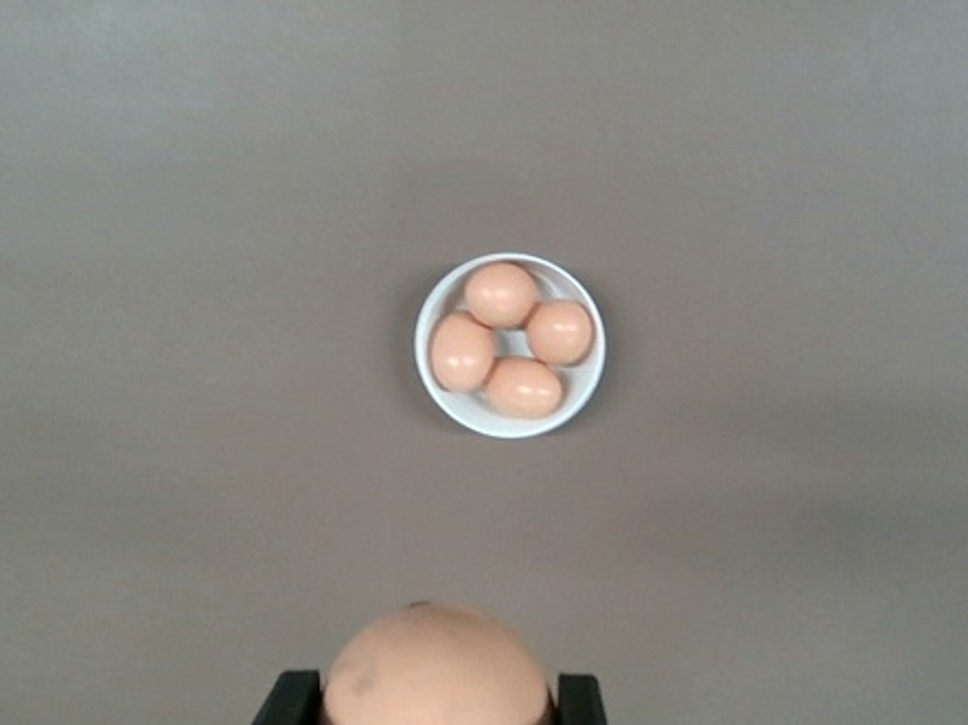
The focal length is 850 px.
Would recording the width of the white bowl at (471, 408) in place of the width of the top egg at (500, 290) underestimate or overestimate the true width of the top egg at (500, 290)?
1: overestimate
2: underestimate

1

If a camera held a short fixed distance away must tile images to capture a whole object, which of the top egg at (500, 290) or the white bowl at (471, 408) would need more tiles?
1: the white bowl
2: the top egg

1

